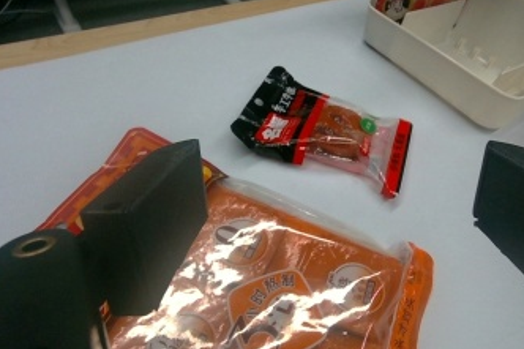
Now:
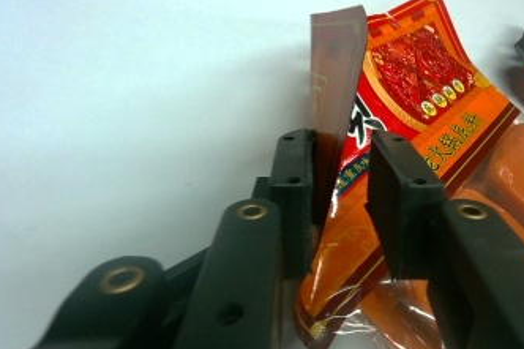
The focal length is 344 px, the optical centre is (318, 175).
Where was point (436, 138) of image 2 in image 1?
hidden
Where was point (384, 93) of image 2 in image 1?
hidden
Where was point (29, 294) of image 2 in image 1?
out of view
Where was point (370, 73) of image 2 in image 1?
hidden
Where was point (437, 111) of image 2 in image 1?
hidden
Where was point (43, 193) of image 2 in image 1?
out of view
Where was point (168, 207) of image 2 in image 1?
out of view
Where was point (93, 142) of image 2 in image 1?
out of view
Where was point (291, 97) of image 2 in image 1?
hidden
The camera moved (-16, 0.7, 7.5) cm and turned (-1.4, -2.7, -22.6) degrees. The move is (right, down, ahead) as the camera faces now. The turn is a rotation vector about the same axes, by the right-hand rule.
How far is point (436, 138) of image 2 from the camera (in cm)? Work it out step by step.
Match in image 1: hidden, so can't triangulate
Depth by eye ≈ 14.9 cm
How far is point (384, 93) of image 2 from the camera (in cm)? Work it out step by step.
Match in image 1: hidden, so can't triangulate
Depth by eye ≈ 15.5 cm
